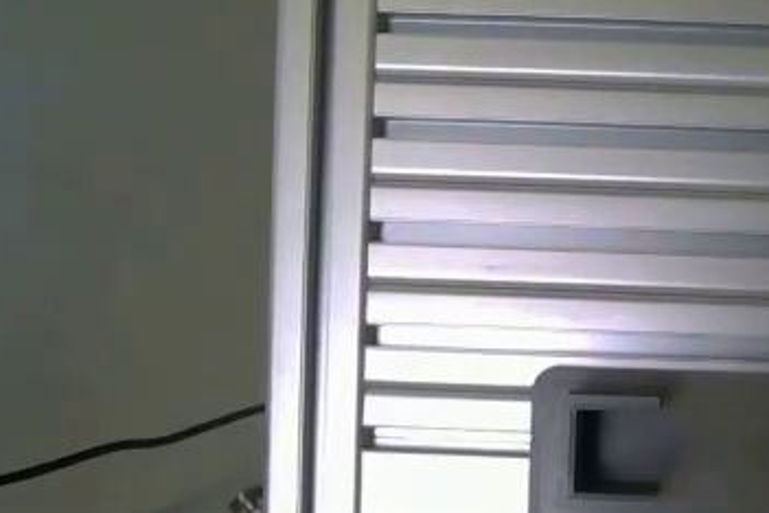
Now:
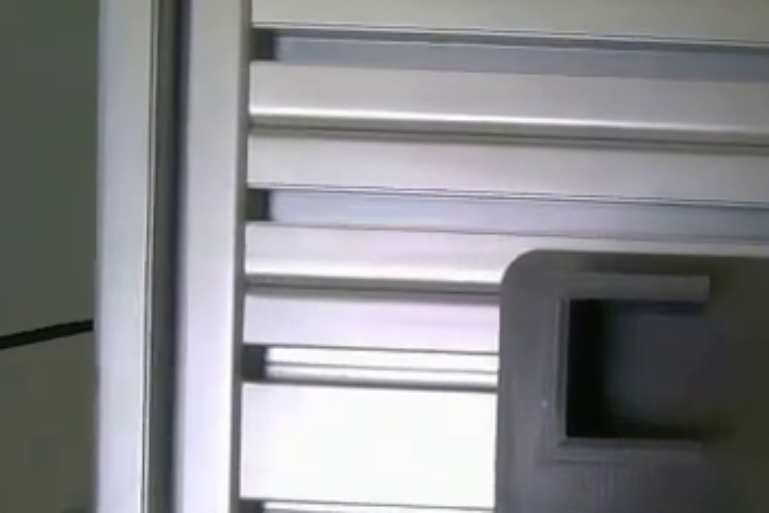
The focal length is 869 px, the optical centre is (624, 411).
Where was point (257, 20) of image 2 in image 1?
[372, 215]
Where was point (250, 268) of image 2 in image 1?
[368, 376]
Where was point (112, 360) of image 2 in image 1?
[277, 434]
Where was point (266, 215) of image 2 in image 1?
[377, 342]
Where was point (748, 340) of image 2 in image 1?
[691, 425]
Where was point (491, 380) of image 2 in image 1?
[526, 448]
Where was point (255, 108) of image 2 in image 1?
[371, 272]
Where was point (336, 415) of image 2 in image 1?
[423, 472]
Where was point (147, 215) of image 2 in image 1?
[300, 342]
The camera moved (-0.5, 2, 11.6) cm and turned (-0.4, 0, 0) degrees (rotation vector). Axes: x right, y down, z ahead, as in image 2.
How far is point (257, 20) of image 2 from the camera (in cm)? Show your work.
Same point in image 1: (372, 215)
Lens distortion: small
With the camera's turn undone = (372, 215) rotated by (0.4, 0, 0) degrees = (372, 209)
Shift in y = 209 - 20 = 189 px
Pixels from centre = 209 - 411 = -202 px
Depth = (focal length · move down - pixels from centre · move ahead) / shift = (869 · 2 - (-202) · 11.6) / 189 = (1738 - (-2343.2)) / 189 = 4081.2 / 189 = 21.6 cm
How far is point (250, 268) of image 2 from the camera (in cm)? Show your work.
Same point in image 1: (368, 376)
Lens distortion: small
With the camera's turn undone = (368, 376) rotated by (0.4, 0, 0) degrees = (368, 370)
Shift in x = 368 - 250 = 118 px
Pixels from centre = 368 - 624 = -256 px
Depth = (focal length · move right - pixels from centre · move ahead) / shift = (869 · (-0.5) - (-256) · 11.6) / 118 = (-434.5 - (-2969.6)) / 118 = 2535.1 / 118 = 21.5 cm
